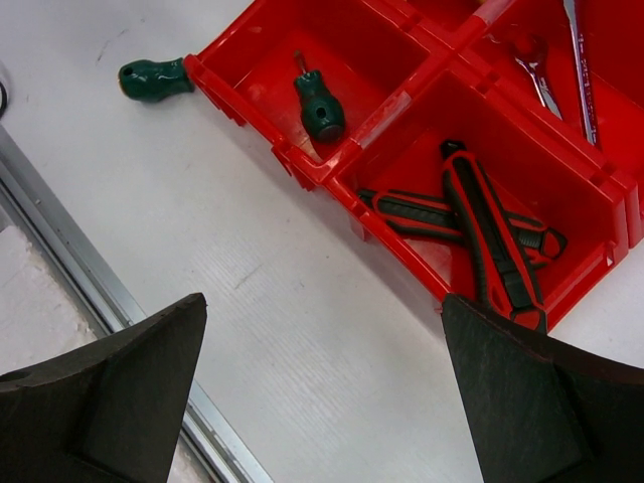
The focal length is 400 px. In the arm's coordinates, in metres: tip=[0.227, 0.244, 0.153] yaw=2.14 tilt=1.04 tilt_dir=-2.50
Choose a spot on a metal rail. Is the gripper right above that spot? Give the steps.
Metal rail: at (60, 242)
Going straight down, the gripper lands at: (351, 314)
Gap right in the picture ≈ -0.258 m
Gap up in the picture ≈ 0.066 m
Picture right, in the arm's axes = (cos(yaw), sin(yaw)) = (cos(2.14), sin(2.14)) = (-0.539, 0.842)
Picture up, in the arm's axes = (-sin(yaw), cos(yaw)) = (-0.842, -0.539)
Move = gap right × picture right + gap up × picture up = -0.258 × (-0.539, 0.842) + 0.066 × (-0.842, -0.539) = (0.083, -0.253) m
Goal = tip + move = (0.227, 0.244) + (0.083, -0.253) = (0.310, -0.009) m
Distance to move = √(0.083² + (-0.253)²) = 0.266 m
Lined up (within 0.02 m)? 0.266 ≥ 0.02, so no
